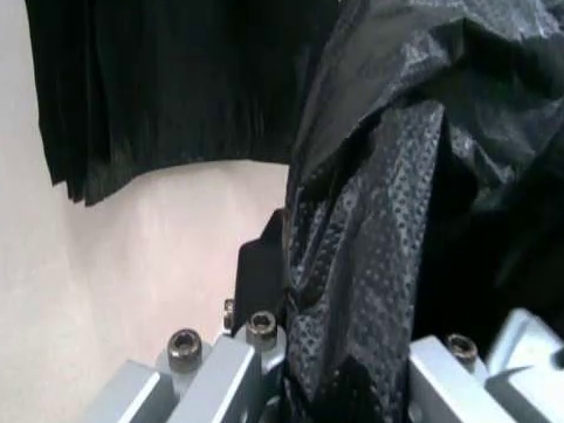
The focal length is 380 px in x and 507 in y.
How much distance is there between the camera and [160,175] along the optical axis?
0.39 metres

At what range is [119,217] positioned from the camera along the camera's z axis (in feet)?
1.22

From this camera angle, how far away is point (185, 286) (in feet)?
1.37

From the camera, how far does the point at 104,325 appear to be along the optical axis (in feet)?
1.23

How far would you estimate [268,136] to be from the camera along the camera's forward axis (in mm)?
405

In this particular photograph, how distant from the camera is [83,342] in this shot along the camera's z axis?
1.197ft

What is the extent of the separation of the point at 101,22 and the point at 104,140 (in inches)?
2.51

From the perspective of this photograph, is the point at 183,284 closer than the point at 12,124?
No

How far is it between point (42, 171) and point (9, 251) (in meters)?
0.06

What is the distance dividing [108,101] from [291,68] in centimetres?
17.9

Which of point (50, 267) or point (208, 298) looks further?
point (208, 298)

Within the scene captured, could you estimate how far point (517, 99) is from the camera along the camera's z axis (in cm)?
10.8

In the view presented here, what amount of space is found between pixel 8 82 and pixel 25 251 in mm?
110

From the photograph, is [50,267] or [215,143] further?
[215,143]

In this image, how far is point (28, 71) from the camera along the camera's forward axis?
31.0 centimetres

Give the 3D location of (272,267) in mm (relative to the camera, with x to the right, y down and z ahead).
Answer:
(-3, 13, 120)

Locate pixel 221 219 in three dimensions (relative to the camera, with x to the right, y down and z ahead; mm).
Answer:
(-69, 7, 428)
